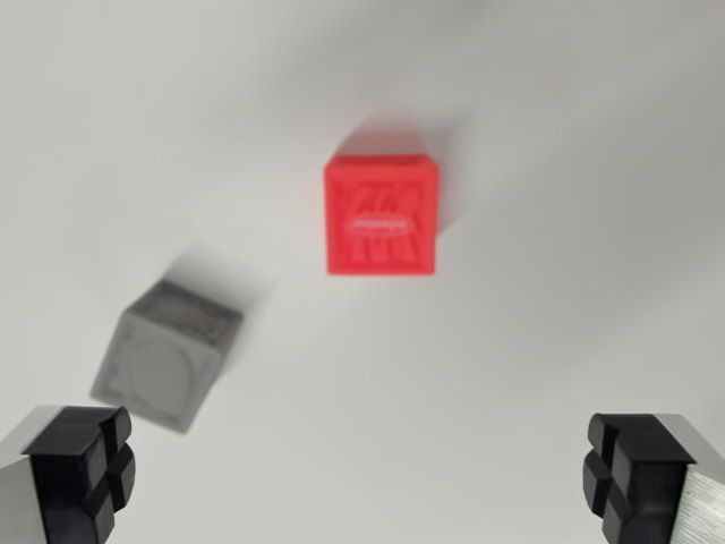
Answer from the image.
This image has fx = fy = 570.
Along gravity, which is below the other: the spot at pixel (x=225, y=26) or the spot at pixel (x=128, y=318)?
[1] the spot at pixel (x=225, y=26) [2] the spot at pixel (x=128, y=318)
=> 1
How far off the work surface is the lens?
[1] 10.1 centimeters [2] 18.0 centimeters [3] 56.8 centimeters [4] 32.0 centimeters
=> 4
